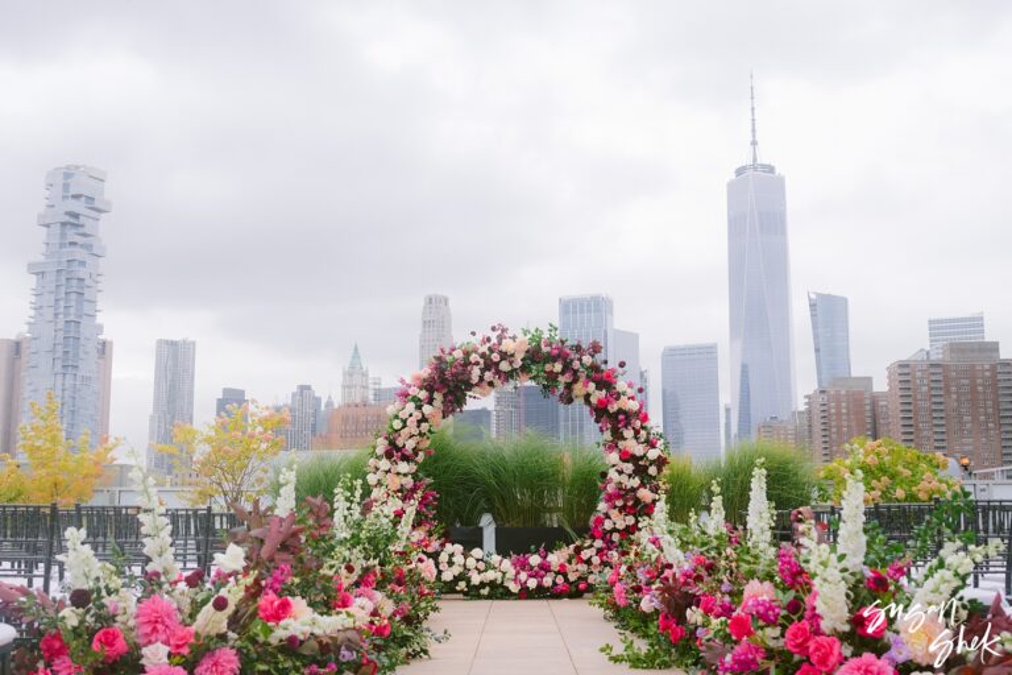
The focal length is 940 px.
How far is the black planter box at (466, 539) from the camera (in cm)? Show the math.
Edge pixels: (446, 536), (482, 536)
Actual size ~ 33.9 cm
Size in pixels = 482 - 446 = 36 px
Distance = focal length * actual size / size in pixels = 940 * 33.9 / 36 = 885.2 cm
